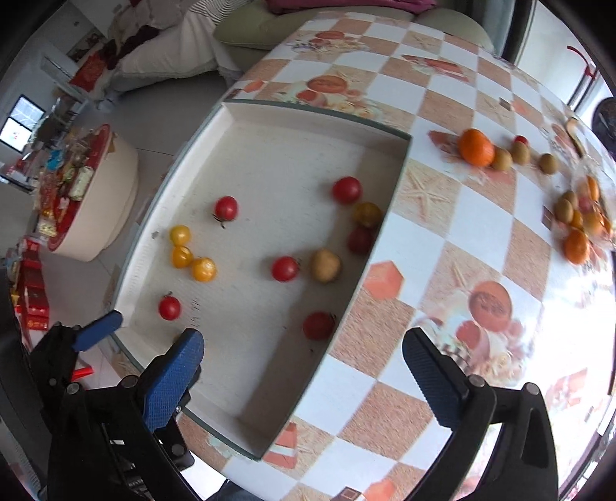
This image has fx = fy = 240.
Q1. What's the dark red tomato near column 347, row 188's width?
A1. 2.4cm

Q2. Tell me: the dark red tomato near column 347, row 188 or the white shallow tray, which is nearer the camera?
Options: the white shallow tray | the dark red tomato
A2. the dark red tomato

